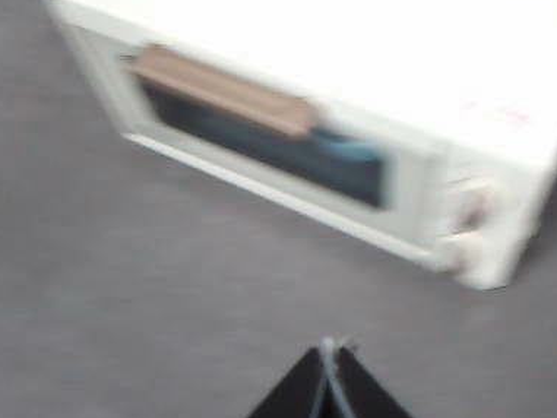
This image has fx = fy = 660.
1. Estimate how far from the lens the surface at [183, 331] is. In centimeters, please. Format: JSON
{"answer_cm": 55}
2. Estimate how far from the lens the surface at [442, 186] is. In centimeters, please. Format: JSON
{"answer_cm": 41}
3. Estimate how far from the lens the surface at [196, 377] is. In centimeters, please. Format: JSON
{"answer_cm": 53}
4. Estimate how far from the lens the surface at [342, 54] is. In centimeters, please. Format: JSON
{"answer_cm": 40}
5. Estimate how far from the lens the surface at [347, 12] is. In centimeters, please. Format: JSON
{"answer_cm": 42}
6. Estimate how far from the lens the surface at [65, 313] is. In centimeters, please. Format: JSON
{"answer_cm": 57}
